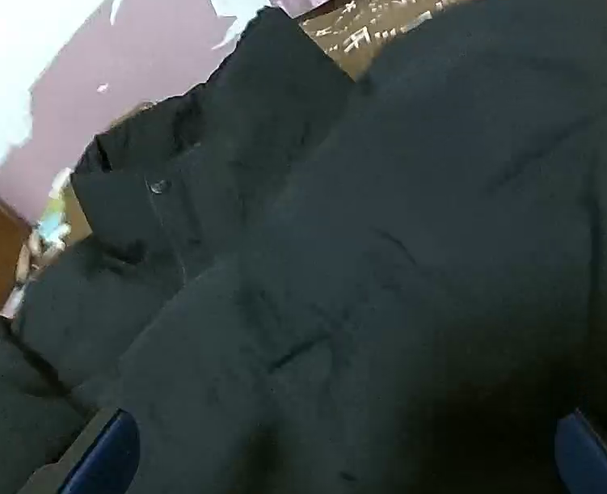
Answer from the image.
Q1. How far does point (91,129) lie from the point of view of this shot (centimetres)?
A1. 111.1 centimetres

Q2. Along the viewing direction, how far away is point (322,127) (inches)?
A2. 11.5 inches

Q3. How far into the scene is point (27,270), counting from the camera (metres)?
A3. 0.943 metres

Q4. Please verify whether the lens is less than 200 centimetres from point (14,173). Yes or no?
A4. yes

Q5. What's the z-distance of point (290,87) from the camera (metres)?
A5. 0.293 metres

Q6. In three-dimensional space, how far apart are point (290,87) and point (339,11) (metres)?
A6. 0.547 metres

